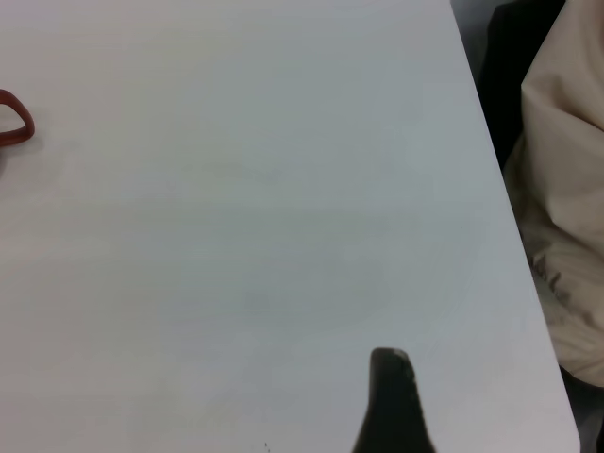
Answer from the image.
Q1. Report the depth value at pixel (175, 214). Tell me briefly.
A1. The picture puts pixel (175, 214) at a depth of 0.529 m.

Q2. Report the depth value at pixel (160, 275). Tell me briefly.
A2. The picture puts pixel (160, 275) at a depth of 0.500 m.

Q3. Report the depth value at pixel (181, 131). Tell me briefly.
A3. The picture puts pixel (181, 131) at a depth of 0.574 m.

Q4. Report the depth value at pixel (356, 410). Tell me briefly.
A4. The picture puts pixel (356, 410) at a depth of 0.463 m.

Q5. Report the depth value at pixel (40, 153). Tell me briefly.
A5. The picture puts pixel (40, 153) at a depth of 0.544 m.

